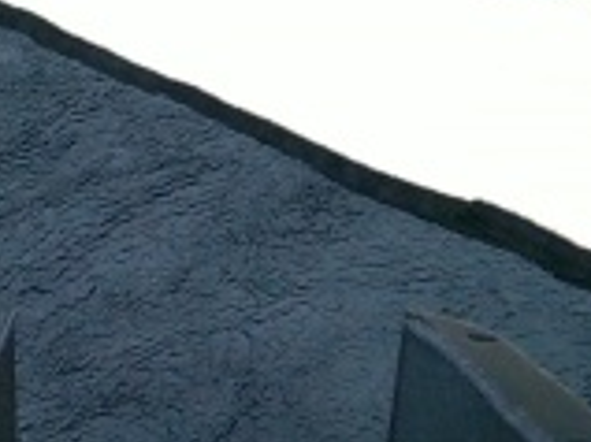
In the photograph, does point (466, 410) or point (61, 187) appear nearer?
point (466, 410)

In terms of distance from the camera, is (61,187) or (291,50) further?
(291,50)

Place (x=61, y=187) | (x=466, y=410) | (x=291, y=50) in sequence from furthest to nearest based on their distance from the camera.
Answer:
(x=291, y=50) > (x=61, y=187) > (x=466, y=410)

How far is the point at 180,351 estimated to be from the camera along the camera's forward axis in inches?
6.85

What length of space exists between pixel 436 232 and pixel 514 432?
127 mm

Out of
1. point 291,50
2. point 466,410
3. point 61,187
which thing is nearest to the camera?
point 466,410

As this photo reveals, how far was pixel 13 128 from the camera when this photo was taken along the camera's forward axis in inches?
8.51

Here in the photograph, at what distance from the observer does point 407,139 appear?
228 mm

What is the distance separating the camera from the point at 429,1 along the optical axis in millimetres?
272

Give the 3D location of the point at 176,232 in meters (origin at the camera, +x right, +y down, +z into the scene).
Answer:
(-0.029, 0.003, 0.197)

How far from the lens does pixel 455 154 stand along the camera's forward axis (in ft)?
0.742

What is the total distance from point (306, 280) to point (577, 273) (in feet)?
0.201

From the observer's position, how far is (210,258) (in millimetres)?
192

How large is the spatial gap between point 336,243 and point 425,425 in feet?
0.341

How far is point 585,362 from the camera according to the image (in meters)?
0.184

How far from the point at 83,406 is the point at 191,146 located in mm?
82

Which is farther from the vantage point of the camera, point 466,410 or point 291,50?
point 291,50

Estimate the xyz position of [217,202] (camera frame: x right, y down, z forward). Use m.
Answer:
(-0.020, -0.005, 0.205)

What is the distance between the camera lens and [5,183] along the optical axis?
202 millimetres

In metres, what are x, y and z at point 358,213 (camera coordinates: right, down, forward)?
(0.014, -0.001, 0.207)

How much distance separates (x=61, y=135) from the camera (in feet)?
0.708

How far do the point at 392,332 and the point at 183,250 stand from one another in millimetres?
51
